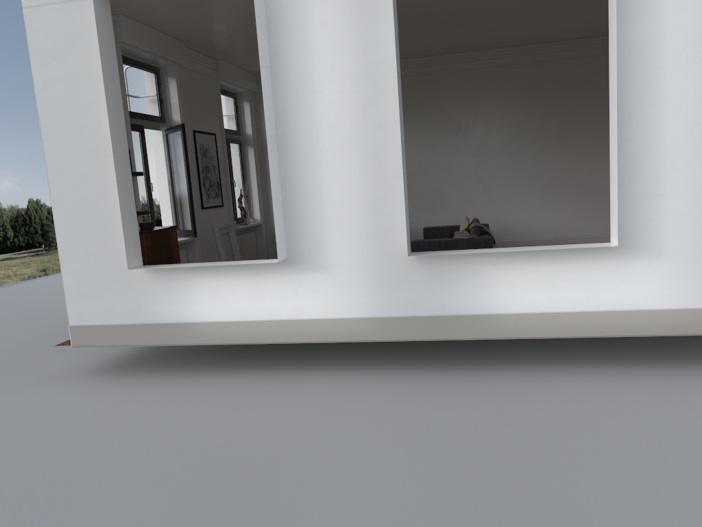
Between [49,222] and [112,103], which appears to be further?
[49,222]

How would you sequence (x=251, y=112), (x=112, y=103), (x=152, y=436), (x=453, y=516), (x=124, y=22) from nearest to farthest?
(x=453, y=516) → (x=152, y=436) → (x=112, y=103) → (x=124, y=22) → (x=251, y=112)

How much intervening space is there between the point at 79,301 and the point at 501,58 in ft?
29.8

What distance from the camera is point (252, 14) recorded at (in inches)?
331

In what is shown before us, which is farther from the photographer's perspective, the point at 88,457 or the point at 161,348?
the point at 161,348

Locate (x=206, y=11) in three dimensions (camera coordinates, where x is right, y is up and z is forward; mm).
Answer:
(-1927, 3541, 8116)

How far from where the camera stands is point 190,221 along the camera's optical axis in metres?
9.50

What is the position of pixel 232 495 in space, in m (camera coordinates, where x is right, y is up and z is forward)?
(-0.80, -1.46, 4.06)

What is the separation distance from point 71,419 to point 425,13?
724 centimetres

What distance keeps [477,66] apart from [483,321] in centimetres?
771

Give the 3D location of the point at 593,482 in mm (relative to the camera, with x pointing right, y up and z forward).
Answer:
(1547, -1314, 3880)

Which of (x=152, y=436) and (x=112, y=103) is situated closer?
(x=152, y=436)

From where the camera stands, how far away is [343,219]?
6.07 meters

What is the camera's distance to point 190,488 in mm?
4191

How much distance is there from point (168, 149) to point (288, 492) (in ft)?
23.5

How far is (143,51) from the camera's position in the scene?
8721 mm

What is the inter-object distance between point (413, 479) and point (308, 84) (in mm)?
3807

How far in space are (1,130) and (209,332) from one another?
668 centimetres

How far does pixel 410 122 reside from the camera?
12.5 metres

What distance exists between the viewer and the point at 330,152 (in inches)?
236

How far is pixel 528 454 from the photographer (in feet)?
14.2

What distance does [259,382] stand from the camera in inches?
252

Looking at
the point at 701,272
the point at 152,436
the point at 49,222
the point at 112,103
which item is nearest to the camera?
the point at 152,436
